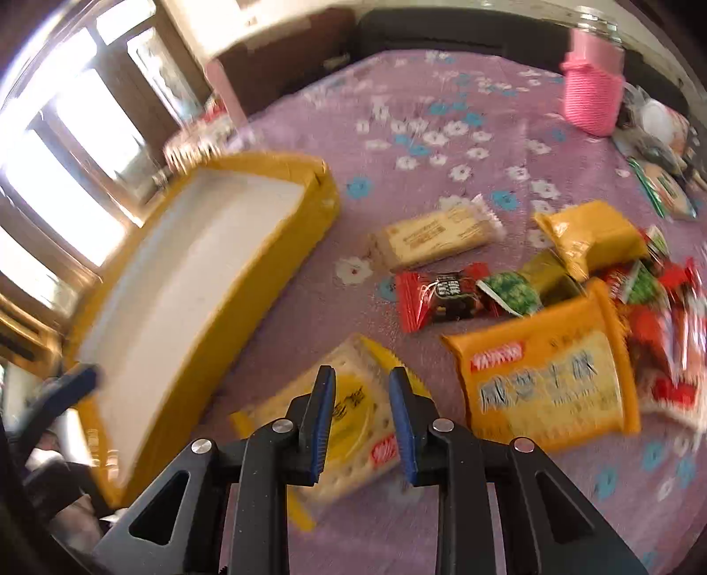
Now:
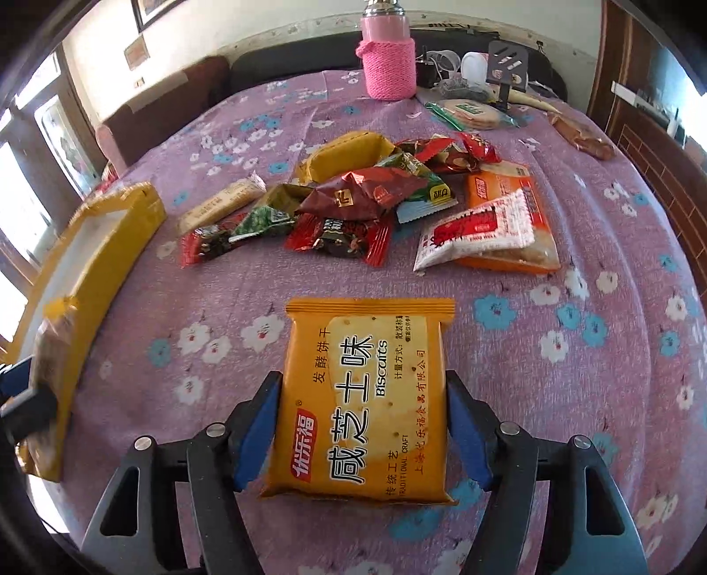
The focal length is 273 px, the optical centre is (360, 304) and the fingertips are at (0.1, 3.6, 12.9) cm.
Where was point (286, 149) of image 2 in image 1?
[506, 170]
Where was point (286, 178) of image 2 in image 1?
[521, 225]
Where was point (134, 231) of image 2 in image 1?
[307, 229]
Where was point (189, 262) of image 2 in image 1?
[416, 327]
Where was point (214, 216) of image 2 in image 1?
[438, 253]
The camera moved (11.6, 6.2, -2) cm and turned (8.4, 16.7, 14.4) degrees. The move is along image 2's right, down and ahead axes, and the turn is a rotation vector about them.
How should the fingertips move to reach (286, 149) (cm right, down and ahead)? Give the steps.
Same point in image 1: (506, 170)
Lens distortion: too large to triangulate
Estimated depth: about 25.2 cm
Right of the camera: about -8.0 cm
Down from the camera: about -16.7 cm
Offset = (right, down, depth) - fingertips = (-8.0, -16.7, 25.2) - (0.1, 3.6, 12.9) = (-8.1, -20.3, 12.3) cm
Would the fingertips close on that exact spot? no
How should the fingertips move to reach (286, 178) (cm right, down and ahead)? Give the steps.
Same point in image 1: (521, 225)
Lens distortion: too large to triangulate
Estimated depth: about 22.1 cm
Right of the camera: about -6.7 cm
Down from the camera: about -11.4 cm
Offset = (right, down, depth) - fingertips = (-6.7, -11.4, 22.1) - (0.1, 3.6, 12.9) = (-6.8, -15.0, 9.2) cm
Would the fingertips close on that exact spot? no
